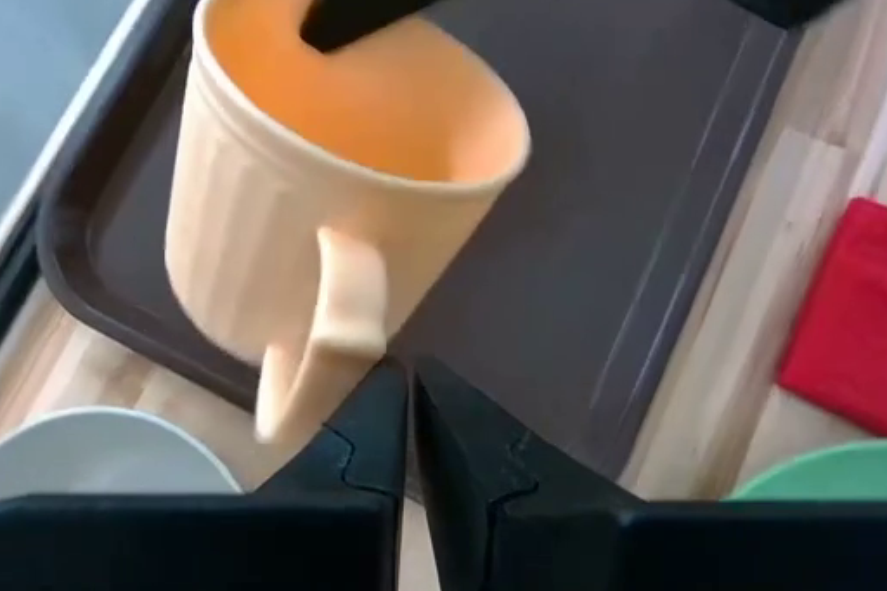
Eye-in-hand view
Give the along-axis distance from the fingertip plane to the tray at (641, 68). [millimetres]
263
Give the along-axis distance from the fingertip plane to the green plate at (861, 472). [millimetres]
122
Give the along-axis distance from the fingertip plane to the cream mug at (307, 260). [millimetres]
24
Give the along-axis distance from the fingertip plane to the white bowl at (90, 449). [millimetres]
146
Checking alignment with the tray: does the arm go left or right?
right
